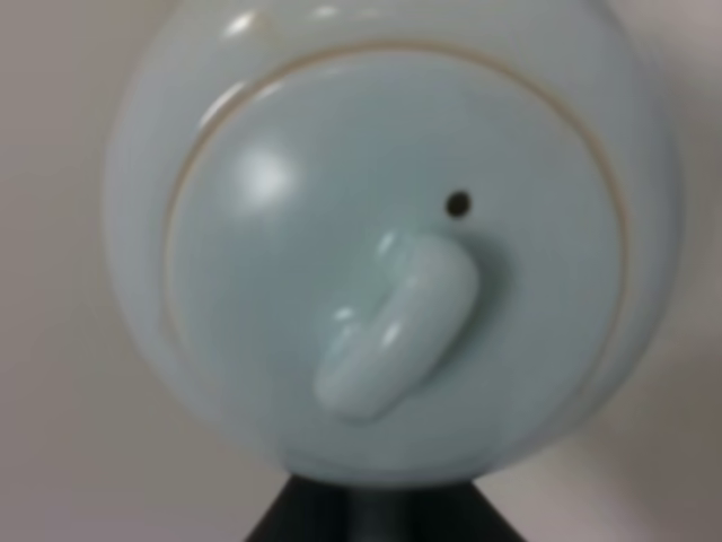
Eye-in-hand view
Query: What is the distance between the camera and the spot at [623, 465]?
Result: 18.8 centimetres from the camera.
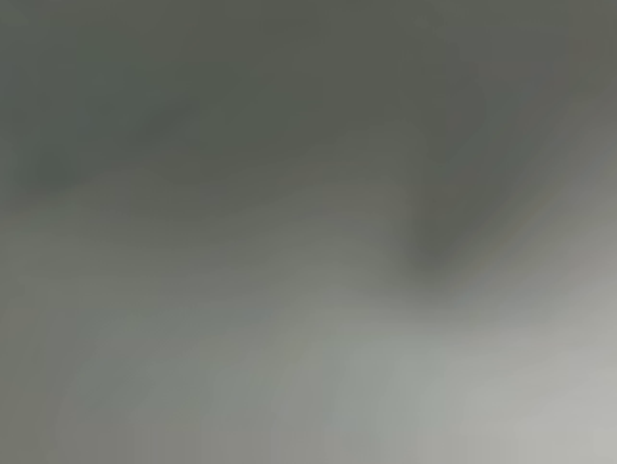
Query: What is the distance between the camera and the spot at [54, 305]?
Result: 17.8 centimetres from the camera.
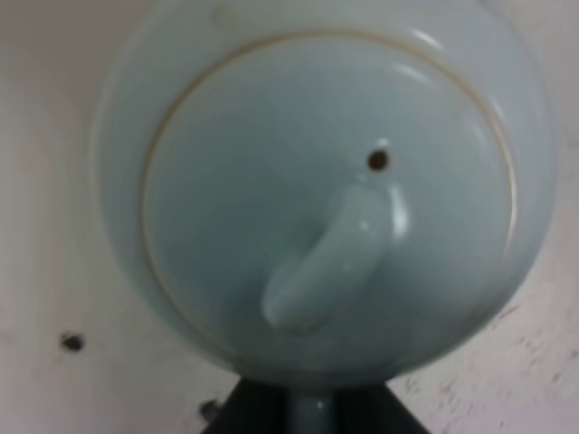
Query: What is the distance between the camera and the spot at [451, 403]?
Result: 20.9 centimetres from the camera.
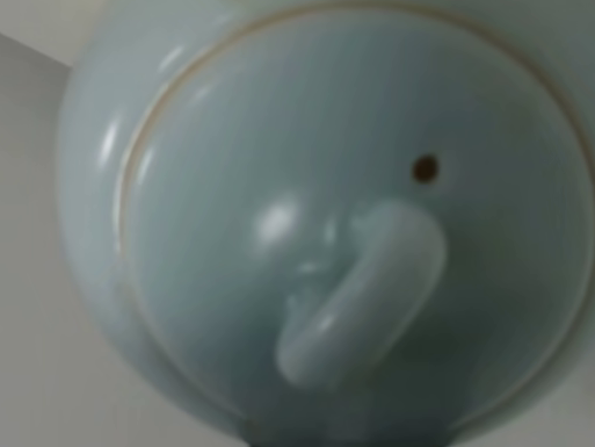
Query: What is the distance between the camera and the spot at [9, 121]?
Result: 44.2 centimetres from the camera.
